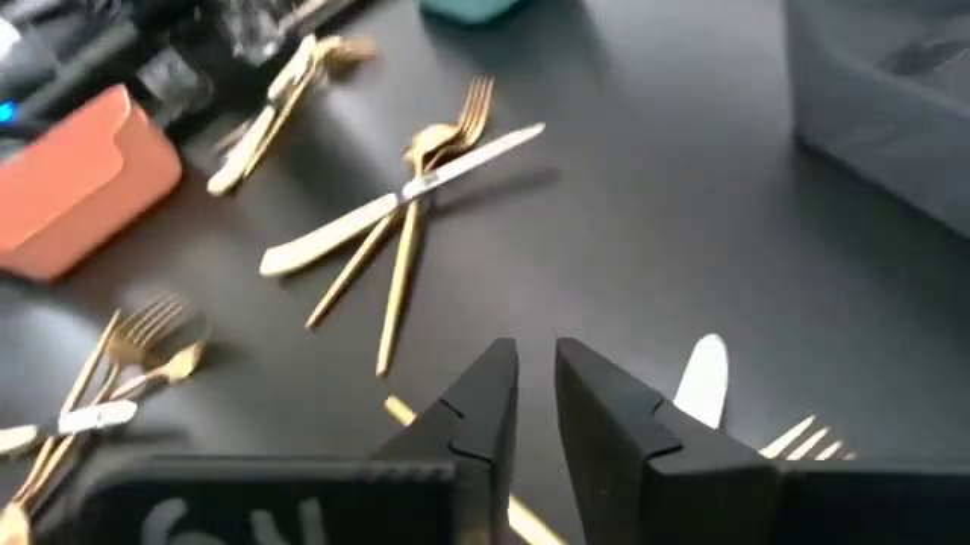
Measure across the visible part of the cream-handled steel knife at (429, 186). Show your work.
Physical span ≈ 21.6 cm
Opposite edges: (259, 270), (538, 134)
Span in the image = √((538 − 259)² + (270 − 134)²) = 310 px
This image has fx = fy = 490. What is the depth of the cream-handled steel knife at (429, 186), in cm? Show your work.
Distance from the camera = focal length × physical span / span in the image = 490 × 21.6 / 310 = 34.1 cm
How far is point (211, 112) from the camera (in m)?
0.55
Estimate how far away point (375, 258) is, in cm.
31.4
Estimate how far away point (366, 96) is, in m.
0.44
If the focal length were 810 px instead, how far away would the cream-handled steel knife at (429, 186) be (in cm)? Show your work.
Distance from the camera = focal length × physical span / span in the image = 810 × 21.6 / 310 = 56.4 cm
